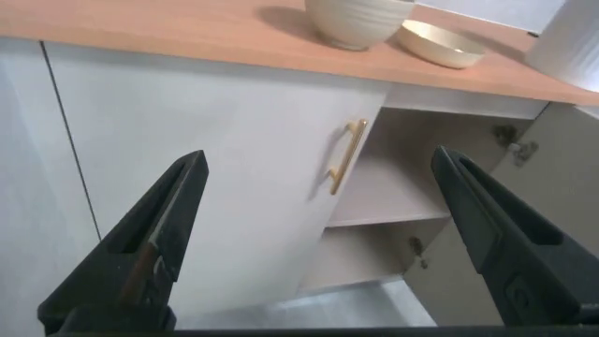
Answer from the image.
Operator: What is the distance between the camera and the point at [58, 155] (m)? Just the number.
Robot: 0.322
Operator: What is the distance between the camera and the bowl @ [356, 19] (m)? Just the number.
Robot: 0.312
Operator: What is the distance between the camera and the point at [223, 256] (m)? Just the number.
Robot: 0.560
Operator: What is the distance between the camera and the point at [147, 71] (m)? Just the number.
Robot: 0.283
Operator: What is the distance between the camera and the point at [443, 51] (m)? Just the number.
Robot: 0.385
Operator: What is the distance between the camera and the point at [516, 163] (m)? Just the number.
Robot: 0.560
